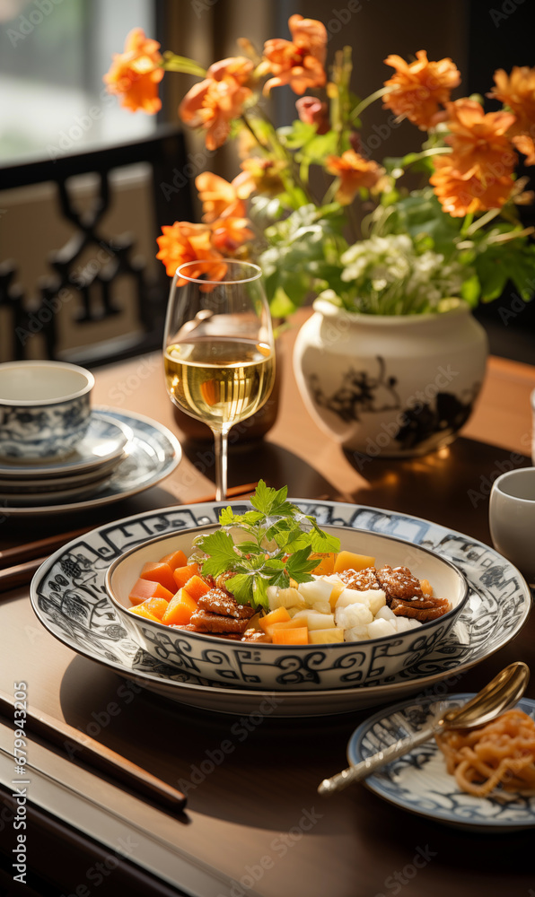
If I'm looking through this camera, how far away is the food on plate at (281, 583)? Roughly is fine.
854 mm
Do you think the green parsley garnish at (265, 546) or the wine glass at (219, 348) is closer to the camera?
the green parsley garnish
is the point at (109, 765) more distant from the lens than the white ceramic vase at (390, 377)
no
